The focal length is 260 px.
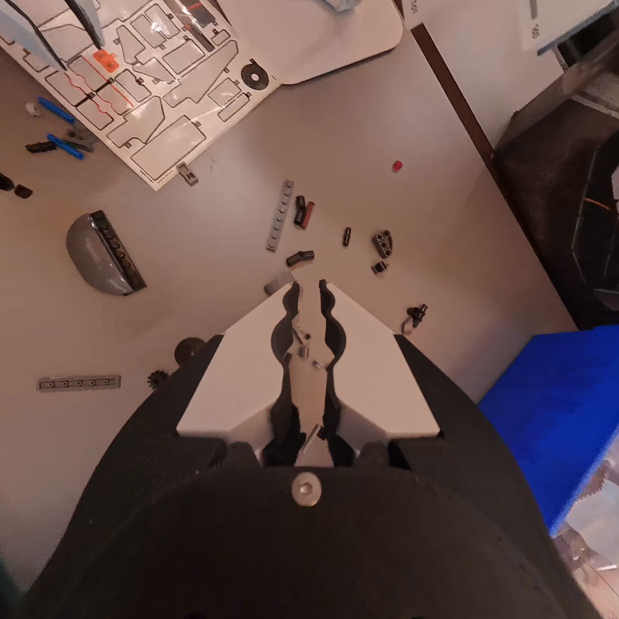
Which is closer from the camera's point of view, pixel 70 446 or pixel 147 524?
pixel 147 524

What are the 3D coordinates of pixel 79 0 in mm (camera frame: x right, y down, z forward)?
(-131, -176, 148)

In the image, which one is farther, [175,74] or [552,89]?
[552,89]

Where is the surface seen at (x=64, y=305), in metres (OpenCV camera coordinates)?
(-0.174, -0.003, 0.184)

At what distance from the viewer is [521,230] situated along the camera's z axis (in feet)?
0.92

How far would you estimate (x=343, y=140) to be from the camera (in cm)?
24.4

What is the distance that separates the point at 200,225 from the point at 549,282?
0.36 meters

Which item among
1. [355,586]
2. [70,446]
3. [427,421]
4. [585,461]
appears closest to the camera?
[355,586]

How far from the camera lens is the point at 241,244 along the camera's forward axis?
8.49 inches

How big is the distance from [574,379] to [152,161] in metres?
0.37

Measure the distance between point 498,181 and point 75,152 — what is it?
0.39 metres

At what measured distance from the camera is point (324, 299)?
12.8 cm

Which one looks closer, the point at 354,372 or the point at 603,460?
the point at 354,372

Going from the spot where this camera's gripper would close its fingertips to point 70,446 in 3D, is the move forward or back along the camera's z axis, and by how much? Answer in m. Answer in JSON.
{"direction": "forward", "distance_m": 0.025}

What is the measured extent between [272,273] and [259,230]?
0.04 m

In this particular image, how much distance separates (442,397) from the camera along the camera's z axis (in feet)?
0.24

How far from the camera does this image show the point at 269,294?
0.712 ft

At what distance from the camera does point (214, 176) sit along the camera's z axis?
0.21m

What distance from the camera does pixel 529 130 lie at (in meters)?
0.24

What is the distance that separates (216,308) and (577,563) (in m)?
0.26

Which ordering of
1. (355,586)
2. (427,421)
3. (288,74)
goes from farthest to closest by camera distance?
(288,74), (427,421), (355,586)

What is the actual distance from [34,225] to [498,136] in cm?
43.6

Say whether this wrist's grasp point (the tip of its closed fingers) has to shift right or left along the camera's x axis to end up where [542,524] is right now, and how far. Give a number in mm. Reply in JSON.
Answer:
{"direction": "right", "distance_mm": 43}

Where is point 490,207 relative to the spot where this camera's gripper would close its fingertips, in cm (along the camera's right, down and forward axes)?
(19.1, -9.3, 12.2)

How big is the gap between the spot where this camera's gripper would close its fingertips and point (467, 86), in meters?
0.31

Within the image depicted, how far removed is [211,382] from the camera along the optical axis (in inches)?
2.98

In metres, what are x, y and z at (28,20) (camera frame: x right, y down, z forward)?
(-0.153, -0.157, 0.141)
